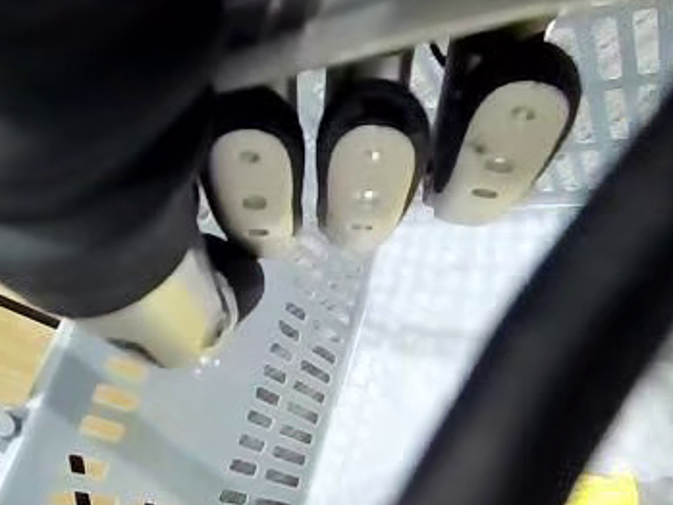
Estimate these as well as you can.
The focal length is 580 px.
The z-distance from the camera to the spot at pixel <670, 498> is 288 millimetres.
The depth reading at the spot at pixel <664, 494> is 290 millimetres.
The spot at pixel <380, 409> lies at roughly 357 millimetres from the camera.
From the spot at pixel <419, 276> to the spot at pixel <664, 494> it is 169 millimetres.
